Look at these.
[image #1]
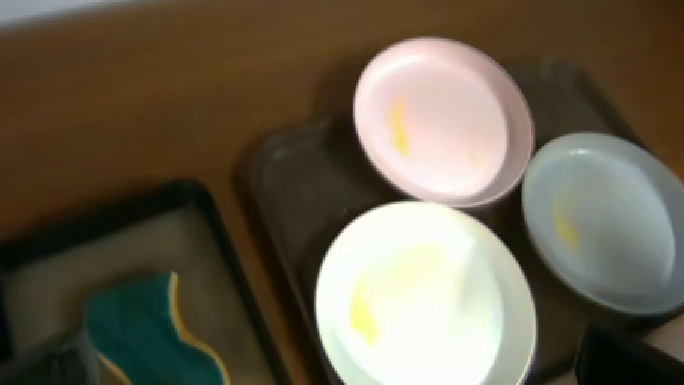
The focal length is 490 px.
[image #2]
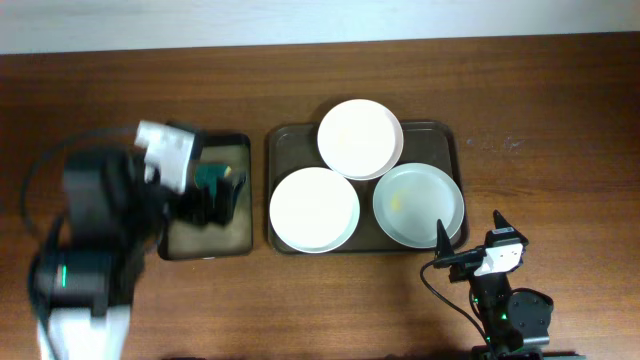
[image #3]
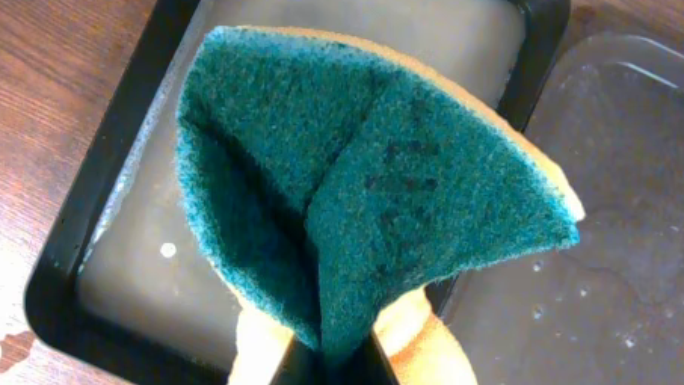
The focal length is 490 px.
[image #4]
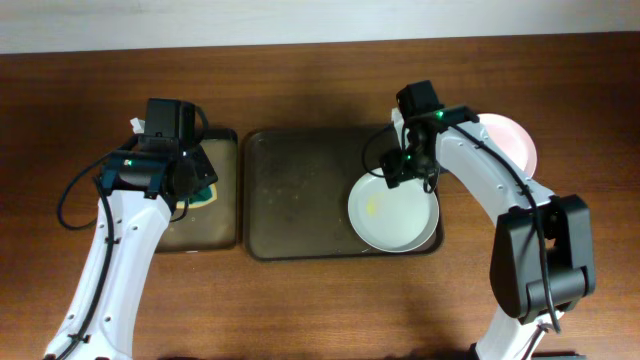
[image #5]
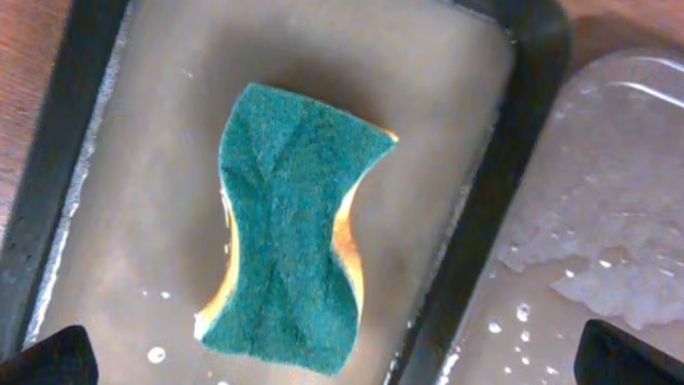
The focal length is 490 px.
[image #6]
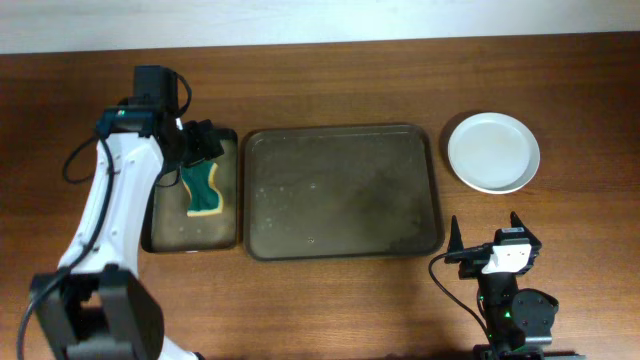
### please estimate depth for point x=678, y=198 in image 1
50 centimetres

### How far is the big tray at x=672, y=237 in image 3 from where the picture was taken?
29 centimetres

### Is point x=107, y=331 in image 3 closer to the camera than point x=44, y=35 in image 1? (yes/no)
yes

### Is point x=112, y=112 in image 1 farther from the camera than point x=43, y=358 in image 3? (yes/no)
yes

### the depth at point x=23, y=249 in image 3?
27 centimetres

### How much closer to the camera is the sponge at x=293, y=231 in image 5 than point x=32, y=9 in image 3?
6 centimetres

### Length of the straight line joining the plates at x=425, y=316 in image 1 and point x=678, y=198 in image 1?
30 centimetres

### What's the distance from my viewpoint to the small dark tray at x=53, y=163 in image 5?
21 centimetres

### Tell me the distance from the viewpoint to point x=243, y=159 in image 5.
20 centimetres

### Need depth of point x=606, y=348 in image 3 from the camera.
29 centimetres

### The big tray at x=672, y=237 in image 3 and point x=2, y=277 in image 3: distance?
38 centimetres

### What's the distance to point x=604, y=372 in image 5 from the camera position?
9 centimetres

